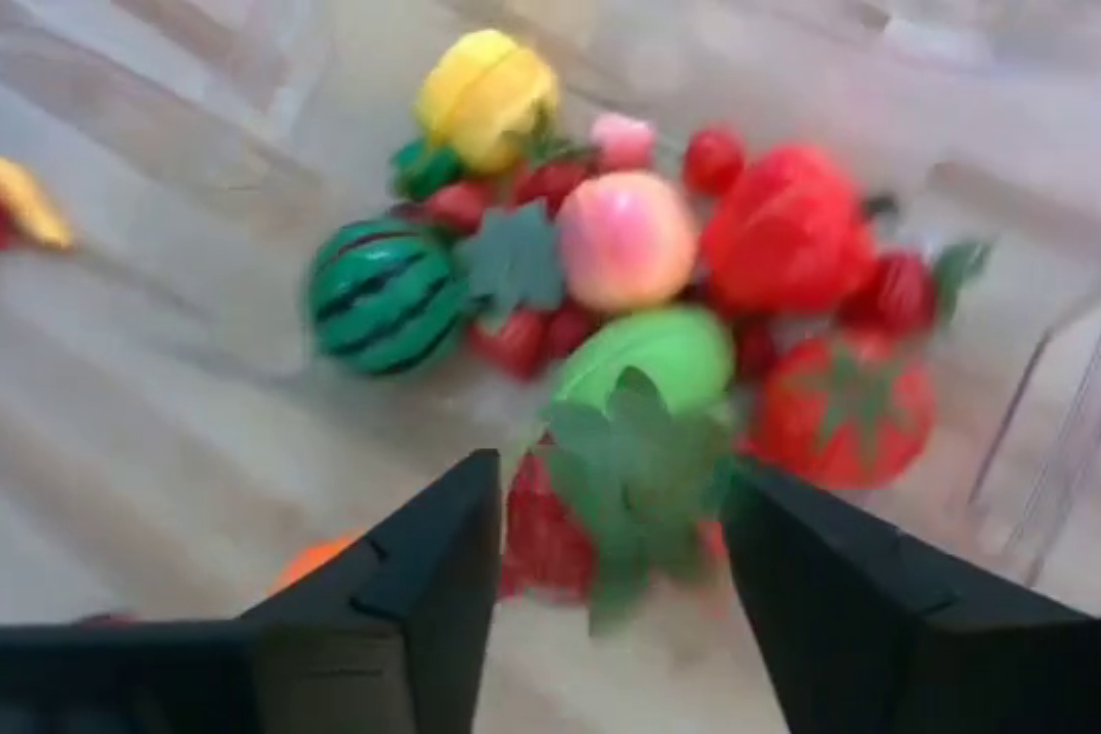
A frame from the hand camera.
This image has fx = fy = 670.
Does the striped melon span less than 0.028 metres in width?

no

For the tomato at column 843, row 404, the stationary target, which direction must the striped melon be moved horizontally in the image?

right

